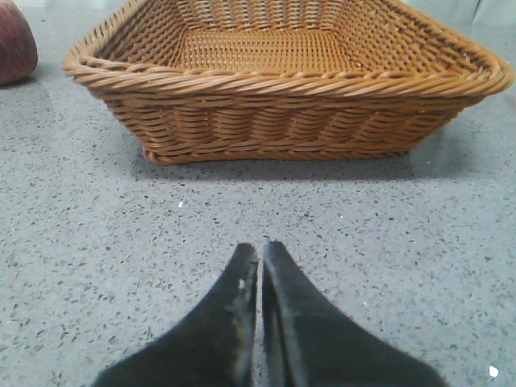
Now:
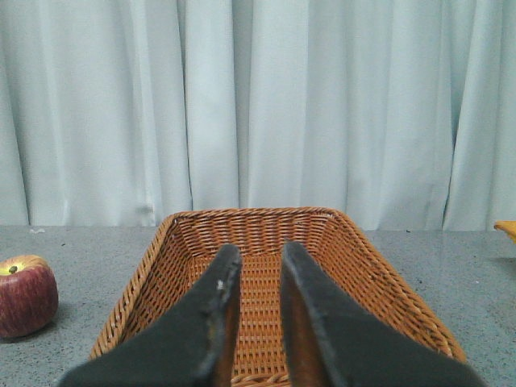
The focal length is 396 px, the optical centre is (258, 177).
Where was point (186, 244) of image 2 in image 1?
[181, 12]
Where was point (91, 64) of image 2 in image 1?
out of view
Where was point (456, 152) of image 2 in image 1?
out of view
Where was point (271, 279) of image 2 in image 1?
[278, 49]
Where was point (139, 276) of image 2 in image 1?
[124, 11]
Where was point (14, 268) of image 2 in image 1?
out of view
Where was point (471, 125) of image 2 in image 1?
out of view
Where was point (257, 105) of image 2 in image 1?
out of view
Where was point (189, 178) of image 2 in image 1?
out of view
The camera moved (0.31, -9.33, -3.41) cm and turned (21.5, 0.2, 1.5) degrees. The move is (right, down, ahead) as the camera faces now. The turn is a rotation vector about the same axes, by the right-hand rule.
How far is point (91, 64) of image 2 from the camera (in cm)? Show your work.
In image 1: out of view, so can't triangulate
Depth ≈ 62.4 cm
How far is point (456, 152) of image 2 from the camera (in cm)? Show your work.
In image 1: out of view, so can't triangulate
Depth ≈ 64.5 cm
